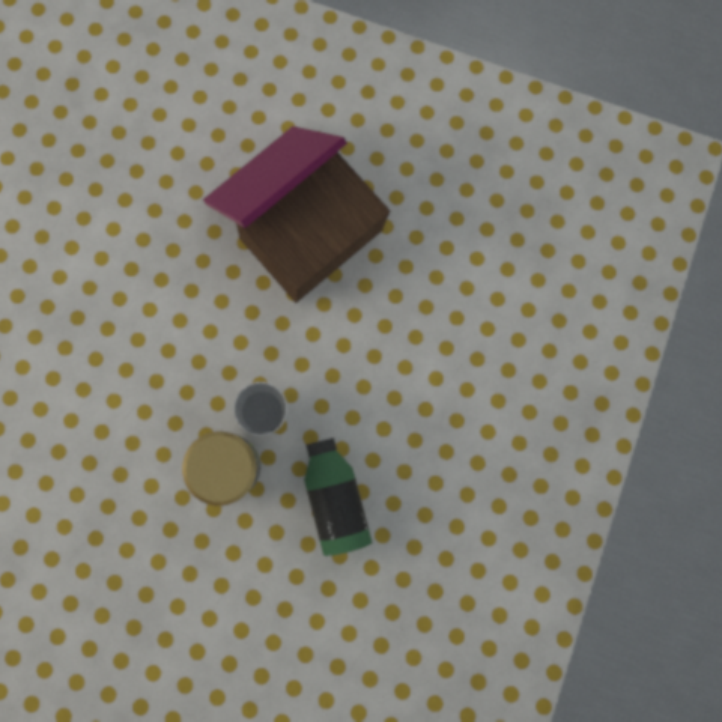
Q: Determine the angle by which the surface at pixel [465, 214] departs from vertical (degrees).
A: 90
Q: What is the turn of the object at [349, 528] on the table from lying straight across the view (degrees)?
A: 75
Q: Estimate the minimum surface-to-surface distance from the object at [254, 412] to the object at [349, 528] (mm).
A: 32
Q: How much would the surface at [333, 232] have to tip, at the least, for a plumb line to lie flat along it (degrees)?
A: 90
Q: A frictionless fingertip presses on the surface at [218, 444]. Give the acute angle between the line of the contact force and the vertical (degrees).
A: 1
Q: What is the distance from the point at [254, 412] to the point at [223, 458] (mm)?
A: 129
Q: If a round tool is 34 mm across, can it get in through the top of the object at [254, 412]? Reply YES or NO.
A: YES
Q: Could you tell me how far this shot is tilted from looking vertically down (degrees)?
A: 9
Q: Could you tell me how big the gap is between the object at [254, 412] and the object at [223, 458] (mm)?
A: 7
